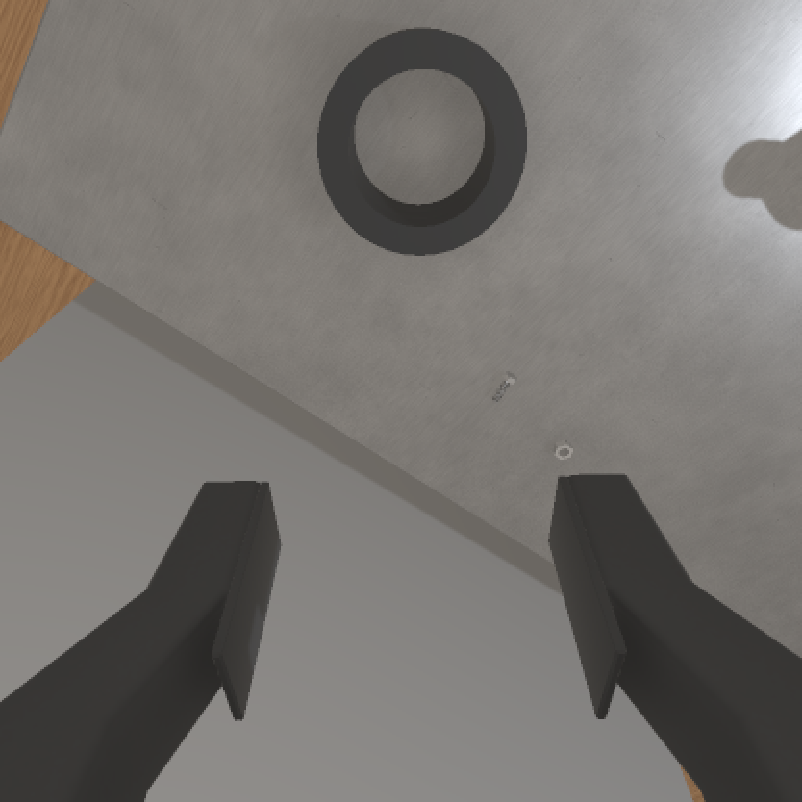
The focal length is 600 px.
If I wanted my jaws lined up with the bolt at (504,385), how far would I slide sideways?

Right 0.075 m.

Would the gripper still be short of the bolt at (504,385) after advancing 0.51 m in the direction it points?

No.

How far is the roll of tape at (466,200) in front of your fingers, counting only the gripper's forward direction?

About 0.278 m.

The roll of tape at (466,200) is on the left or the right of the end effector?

Right.

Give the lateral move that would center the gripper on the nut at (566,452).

Right 0.130 m.

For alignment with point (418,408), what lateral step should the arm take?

Right 0.013 m.

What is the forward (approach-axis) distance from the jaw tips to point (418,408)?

About 0.308 m.

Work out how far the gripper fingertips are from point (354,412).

About 0.366 m.

